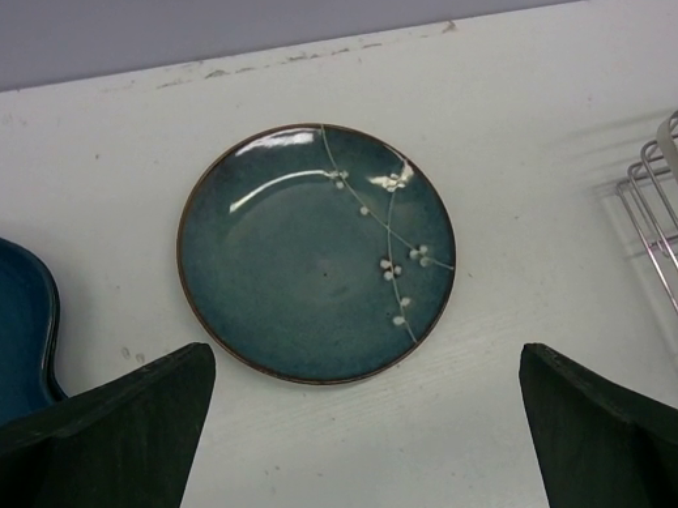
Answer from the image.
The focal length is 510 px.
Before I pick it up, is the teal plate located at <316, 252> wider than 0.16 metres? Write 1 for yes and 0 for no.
1

